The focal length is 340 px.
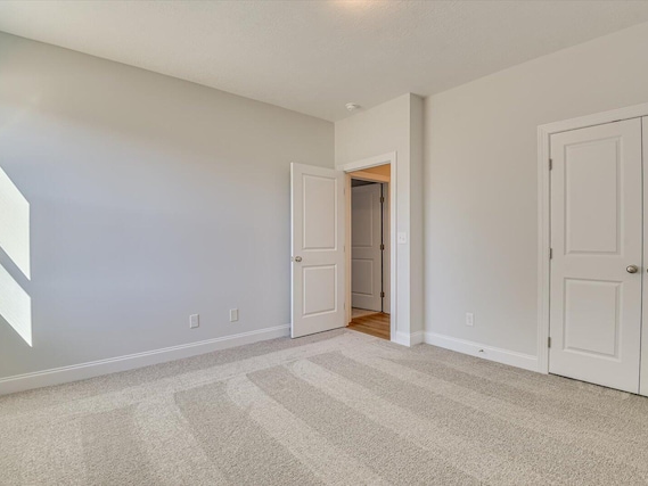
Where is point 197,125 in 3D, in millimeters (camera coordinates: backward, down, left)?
(-3425, -1177, 1268)

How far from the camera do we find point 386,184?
214 inches

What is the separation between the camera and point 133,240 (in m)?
3.06

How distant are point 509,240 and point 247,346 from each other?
2810mm

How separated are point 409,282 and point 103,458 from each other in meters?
2.89

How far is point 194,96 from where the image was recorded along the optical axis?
134 inches

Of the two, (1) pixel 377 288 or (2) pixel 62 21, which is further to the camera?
(1) pixel 377 288

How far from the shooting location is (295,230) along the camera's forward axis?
13.1 feet

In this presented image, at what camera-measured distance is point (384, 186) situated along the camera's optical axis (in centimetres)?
545

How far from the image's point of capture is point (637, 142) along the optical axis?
7.95 ft

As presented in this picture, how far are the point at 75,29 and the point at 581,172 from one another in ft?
13.1

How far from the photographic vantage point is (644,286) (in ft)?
7.91

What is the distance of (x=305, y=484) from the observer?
1588 millimetres

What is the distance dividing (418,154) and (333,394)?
2608 millimetres

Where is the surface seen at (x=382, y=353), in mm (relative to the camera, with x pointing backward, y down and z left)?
(-3391, 1103, -581)

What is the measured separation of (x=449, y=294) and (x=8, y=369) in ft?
12.5

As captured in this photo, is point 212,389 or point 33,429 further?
point 212,389

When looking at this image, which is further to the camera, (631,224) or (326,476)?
(631,224)

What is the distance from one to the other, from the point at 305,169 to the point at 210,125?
1.15 m

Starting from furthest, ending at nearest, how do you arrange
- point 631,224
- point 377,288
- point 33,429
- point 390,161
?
point 377,288 > point 390,161 > point 631,224 > point 33,429

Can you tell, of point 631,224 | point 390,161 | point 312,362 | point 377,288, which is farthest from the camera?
point 377,288

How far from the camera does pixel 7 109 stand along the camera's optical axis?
8.43ft

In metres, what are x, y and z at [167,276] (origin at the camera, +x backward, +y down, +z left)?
(-3.24, 0.31, 1.48)
